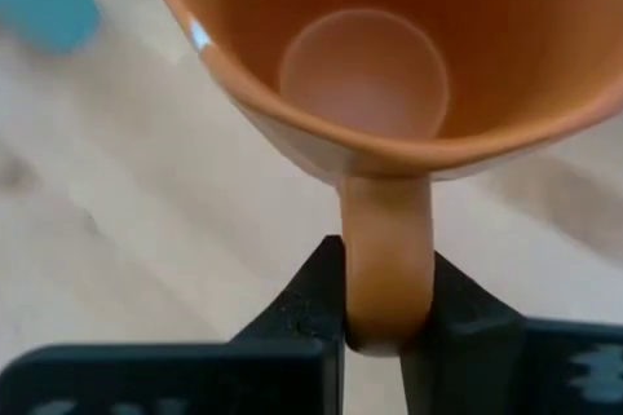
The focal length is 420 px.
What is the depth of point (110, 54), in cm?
38.6
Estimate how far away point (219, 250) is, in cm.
30.5
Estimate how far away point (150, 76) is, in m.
0.37
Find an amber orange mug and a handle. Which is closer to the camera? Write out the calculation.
Amber orange mug: at (409, 63), depth ≈ 14.5 cm
Handle: at (387, 203), depth ≈ 7.4 cm
Depths: 7.4 < 14.5
Closer: handle
